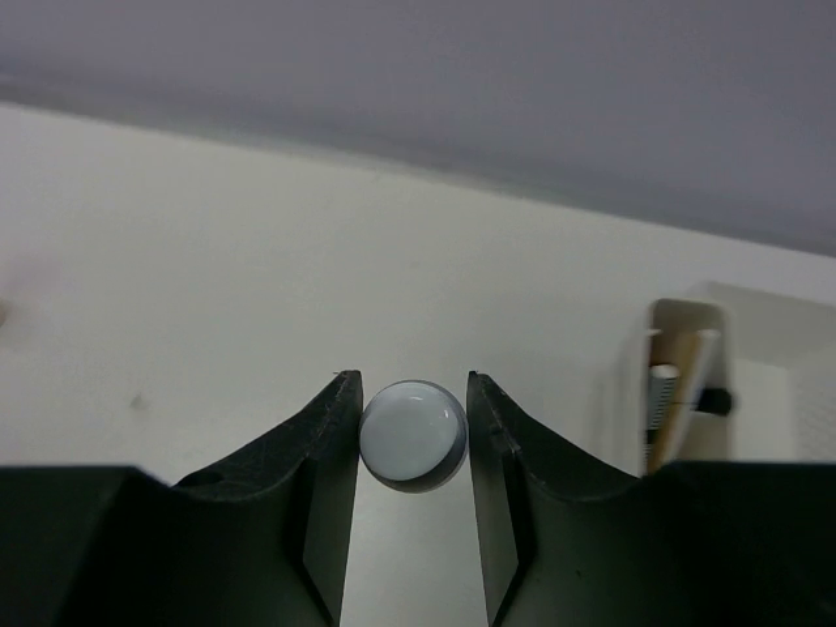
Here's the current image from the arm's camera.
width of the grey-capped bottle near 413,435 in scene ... 1 inch
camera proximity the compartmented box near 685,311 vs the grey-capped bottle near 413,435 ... The grey-capped bottle
